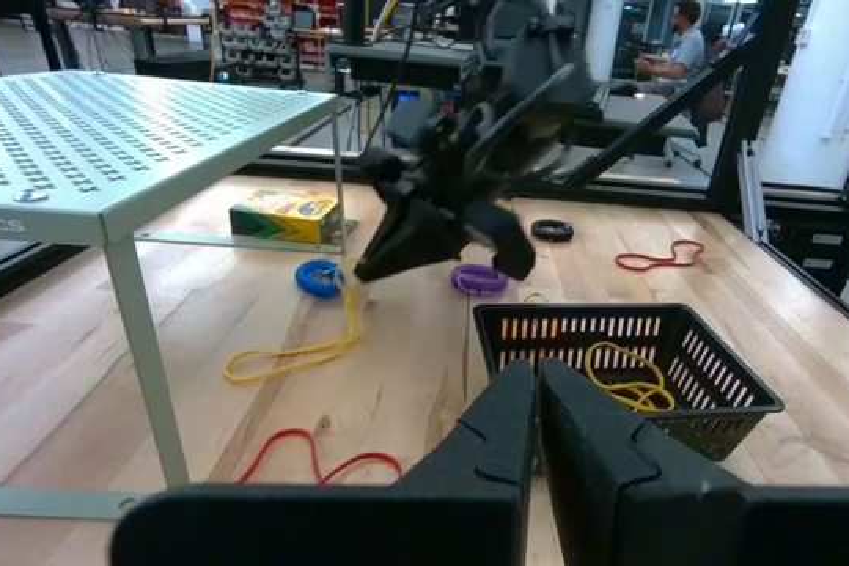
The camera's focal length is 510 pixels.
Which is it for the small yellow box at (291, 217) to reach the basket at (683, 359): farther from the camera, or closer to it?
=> Closer.
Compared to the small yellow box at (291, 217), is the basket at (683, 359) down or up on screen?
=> Down.
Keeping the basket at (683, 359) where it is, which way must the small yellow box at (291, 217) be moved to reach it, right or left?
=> Right.
